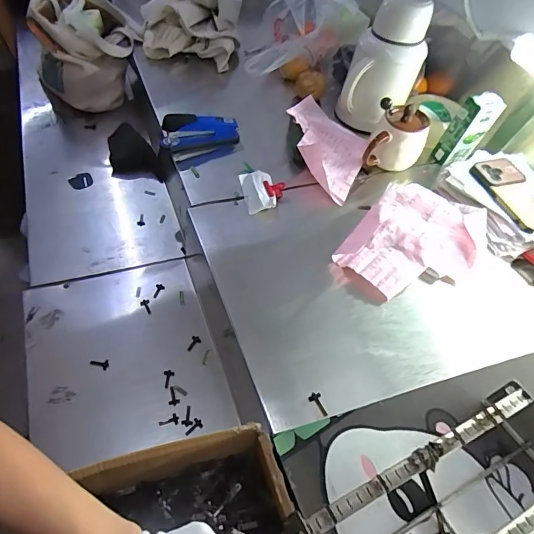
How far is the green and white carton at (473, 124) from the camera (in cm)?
80.2
